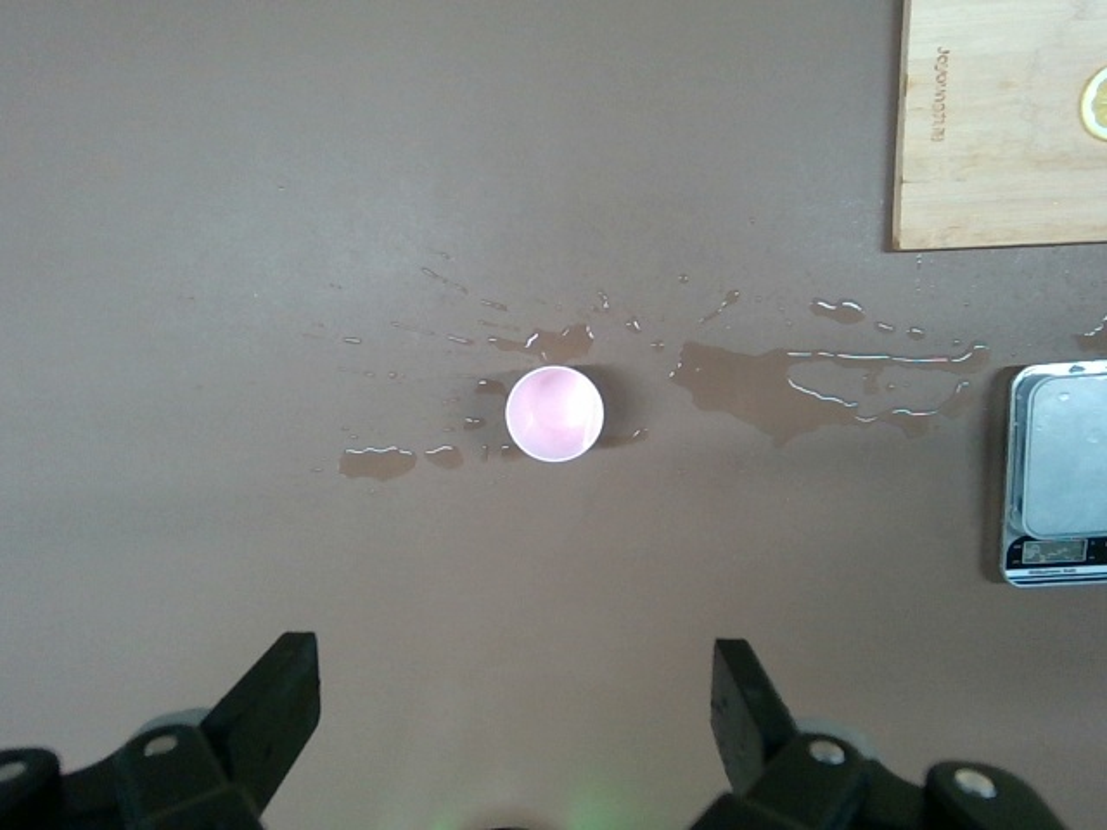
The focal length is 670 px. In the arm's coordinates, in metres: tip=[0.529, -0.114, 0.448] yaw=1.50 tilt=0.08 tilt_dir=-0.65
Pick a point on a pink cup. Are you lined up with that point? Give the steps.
Pink cup: pixel (556, 417)
Where the gripper would land: (568, 423)
Offset right in the picture ~ -0.010 m
Offset up in the picture ~ 0.004 m
Picture right, in the arm's axes = (cos(yaw), sin(yaw)) = (cos(1.50), sin(1.50)) = (0.071, 0.997)
Picture up, in the arm's axes = (-sin(yaw), cos(yaw)) = (-0.997, 0.071)
Move = offset right * picture right + offset up * picture up = -0.010 * (0.071, 0.997) + 0.004 * (-0.997, 0.071) = (-0.005, -0.010) m
New position = tip + move = (0.529, -0.114) + (-0.005, -0.010) = (0.524, -0.124) m
Distance to move = sqrt((-0.005)**2 + (-0.010)**2) = 0.011 m
Lined up (within 0.02 m)? 0.011 < 0.02, so yes
